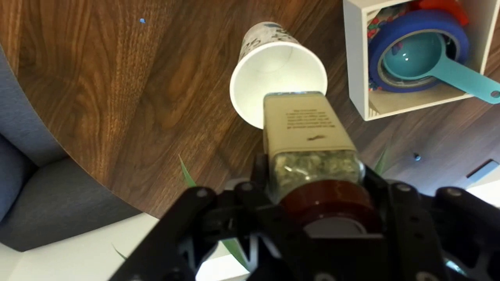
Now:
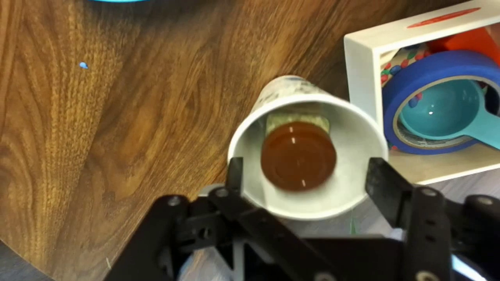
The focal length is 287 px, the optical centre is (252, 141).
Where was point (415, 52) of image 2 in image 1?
[399, 10]
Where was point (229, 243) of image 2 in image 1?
on the gripper
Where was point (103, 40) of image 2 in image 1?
[158, 0]
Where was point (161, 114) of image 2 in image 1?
[199, 60]
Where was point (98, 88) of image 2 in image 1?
[152, 38]
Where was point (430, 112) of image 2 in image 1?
[406, 58]
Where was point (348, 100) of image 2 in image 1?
[344, 48]
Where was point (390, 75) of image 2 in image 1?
[378, 29]
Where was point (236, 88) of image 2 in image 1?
hidden
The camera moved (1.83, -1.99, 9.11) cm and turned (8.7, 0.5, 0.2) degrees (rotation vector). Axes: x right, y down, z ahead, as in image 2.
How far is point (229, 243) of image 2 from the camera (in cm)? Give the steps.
Same point in image 1: it moves with the camera, so can't triangulate
Estimated depth ≈ 11.3 cm
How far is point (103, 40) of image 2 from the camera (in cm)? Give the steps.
Same point in image 1: (158, 0)
Lens distortion: small
Without the rotation = (158, 0) rotated by (-8.7, -0.5, -0.2) degrees = (160, 51)
Shift in x = 160 − 103 = 57 px
Pixels from centre = 160 − 252 = -92 px
Depth = (focal length × move right − pixels from centre × move ahead) / shift = (287 × 1.83 − (-92) × 9.11) / 57 = (525.21 − (-838.12)) / 57 = 1363.33 / 57 = 23.9 cm
